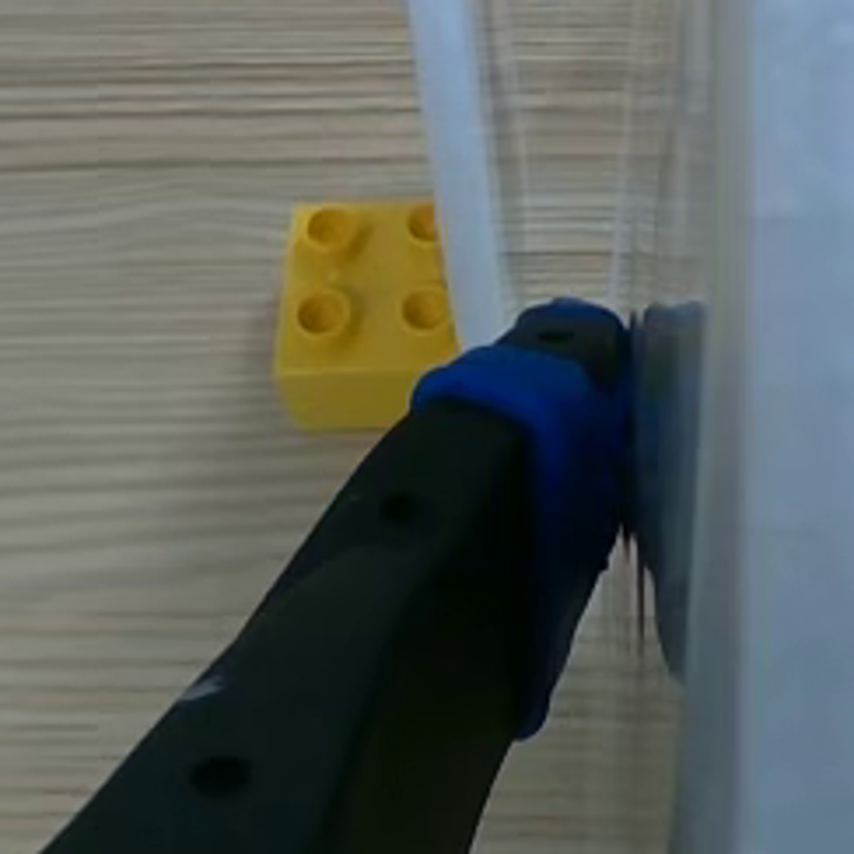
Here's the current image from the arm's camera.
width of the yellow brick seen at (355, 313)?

0.027 m

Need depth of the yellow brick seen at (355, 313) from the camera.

0.216 m

